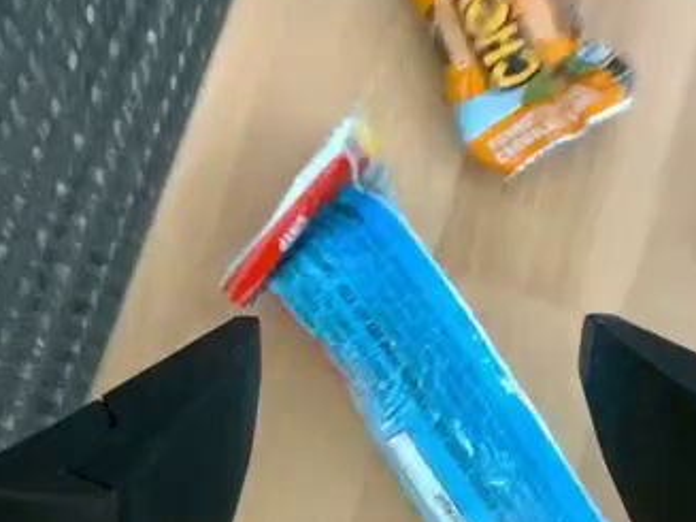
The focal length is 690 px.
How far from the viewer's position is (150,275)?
0.143 metres

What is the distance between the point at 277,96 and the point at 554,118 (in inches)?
2.31

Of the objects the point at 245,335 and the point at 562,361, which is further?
the point at 562,361

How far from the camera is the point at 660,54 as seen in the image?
16.3cm

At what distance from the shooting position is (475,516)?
131mm

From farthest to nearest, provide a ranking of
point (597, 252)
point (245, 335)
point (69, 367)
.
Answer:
point (597, 252)
point (69, 367)
point (245, 335)

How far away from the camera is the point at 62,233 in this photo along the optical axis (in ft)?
0.456

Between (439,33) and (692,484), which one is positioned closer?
(692,484)

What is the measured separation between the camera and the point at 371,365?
0.128m

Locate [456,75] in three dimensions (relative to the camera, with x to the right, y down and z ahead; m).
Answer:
(0.022, -0.038, 0.142)

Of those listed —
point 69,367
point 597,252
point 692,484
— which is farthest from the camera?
point 597,252

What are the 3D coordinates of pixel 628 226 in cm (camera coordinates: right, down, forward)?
(6.5, -0.8, 16.1)

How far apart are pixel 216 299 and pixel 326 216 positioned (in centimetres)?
3.3

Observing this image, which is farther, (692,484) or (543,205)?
(543,205)

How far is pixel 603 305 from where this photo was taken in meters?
0.160

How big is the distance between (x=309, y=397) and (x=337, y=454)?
0.045 ft

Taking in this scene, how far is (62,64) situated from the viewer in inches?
5.46

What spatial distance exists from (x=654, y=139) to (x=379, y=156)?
0.067 m

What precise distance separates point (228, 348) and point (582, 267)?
97mm

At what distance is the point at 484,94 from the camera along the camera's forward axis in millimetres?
141

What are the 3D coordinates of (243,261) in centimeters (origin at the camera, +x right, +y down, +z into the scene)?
(-1.9, 0.0, 12.5)

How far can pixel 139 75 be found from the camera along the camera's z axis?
0.464 feet
